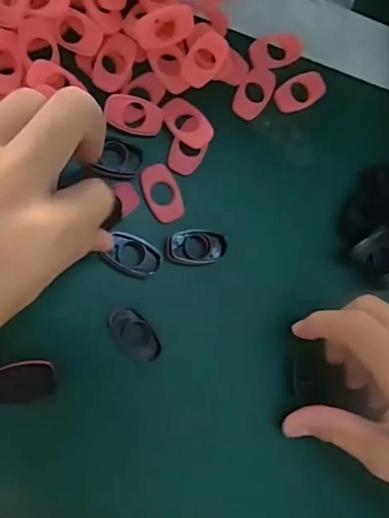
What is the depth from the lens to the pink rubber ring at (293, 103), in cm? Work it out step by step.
Edge pixels: (276, 106), (323, 79)
Physical size across the view ~ 3.2 cm
Size in pixels = sqrt((323 - 276)**2 + (106 - 79)**2) = 54 px
Focal length ~ 470 px
Depth = focal length * physical size / size in pixels = 470 * 3.2 / 54 = 27.9 cm
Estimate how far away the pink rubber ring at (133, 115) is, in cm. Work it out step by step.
Edge pixels: (104, 105), (162, 124)
Physical size across the view ~ 3.3 cm
Size in pixels = sqrt((162 - 104)**2 + (124 - 105)**2) = 61 px
Depth = focal length * physical size / size in pixels = 470 * 3.3 / 61 = 25.4 cm
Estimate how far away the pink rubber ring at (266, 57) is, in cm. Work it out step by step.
Edge pixels: (249, 56), (302, 45)
Physical size across the view ~ 3.2 cm
Size in pixels = sqrt((302 - 249)**2 + (56 - 45)**2) = 54 px
Depth = focal length * physical size / size in pixels = 470 * 3.2 / 54 = 27.9 cm
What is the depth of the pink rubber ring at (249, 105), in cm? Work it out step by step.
Edge pixels: (268, 69), (238, 116)
Physical size across the view ~ 3.2 cm
Size in pixels = sqrt((268 - 238)**2 + (116 - 69)**2) = 56 px
Depth = focal length * physical size / size in pixels = 470 * 3.2 / 56 = 26.9 cm
